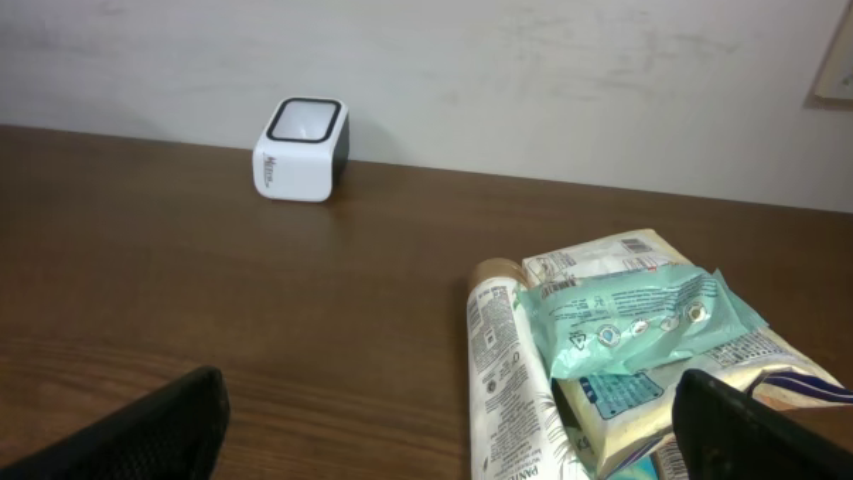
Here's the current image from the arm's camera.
1. How far should you strafe to line up with the green wipes pack? Answer in inches. Roughly is fine.
Right 4in
2. Is the green wipes pack still farther away than 8.6in along the line the tool tip is pointing?
No
